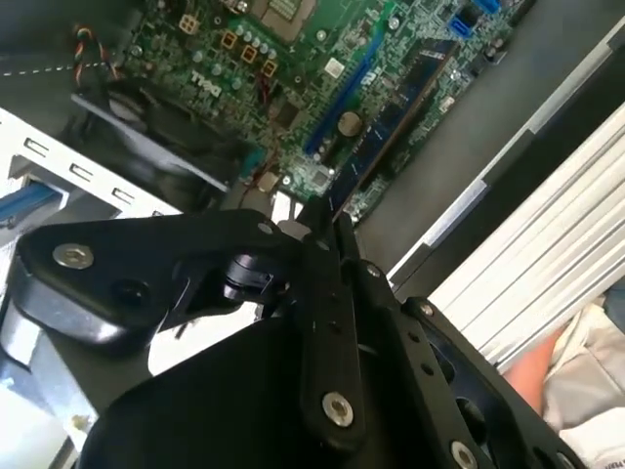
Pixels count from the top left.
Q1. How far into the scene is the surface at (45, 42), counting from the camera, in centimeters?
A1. 21.8 centimeters

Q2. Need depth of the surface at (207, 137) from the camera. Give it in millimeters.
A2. 259 millimeters

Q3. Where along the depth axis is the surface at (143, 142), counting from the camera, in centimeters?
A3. 19.9 centimeters

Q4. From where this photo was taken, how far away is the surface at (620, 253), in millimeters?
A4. 196 millimeters

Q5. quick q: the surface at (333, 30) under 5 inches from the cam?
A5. nope

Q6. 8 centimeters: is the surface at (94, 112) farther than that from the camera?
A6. yep

